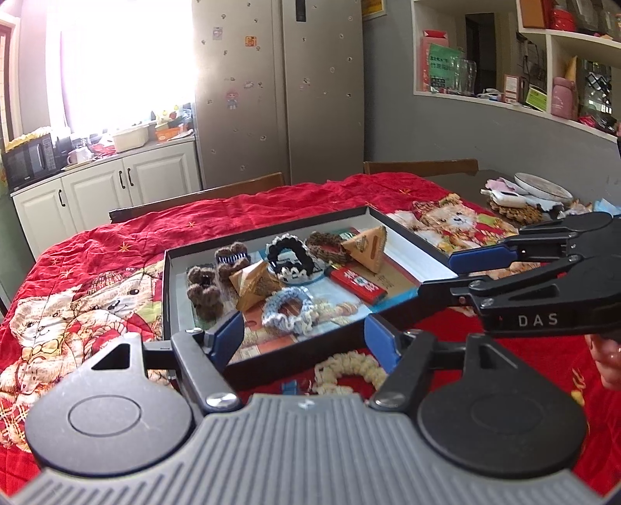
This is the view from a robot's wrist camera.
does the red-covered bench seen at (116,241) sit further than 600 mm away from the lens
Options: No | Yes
No

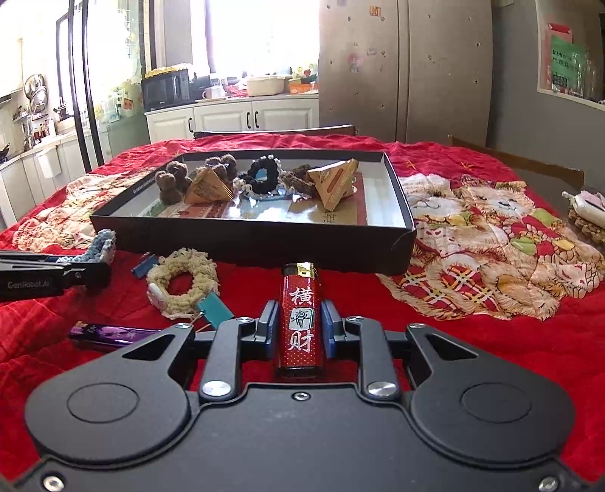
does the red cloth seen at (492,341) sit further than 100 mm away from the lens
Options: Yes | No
Yes

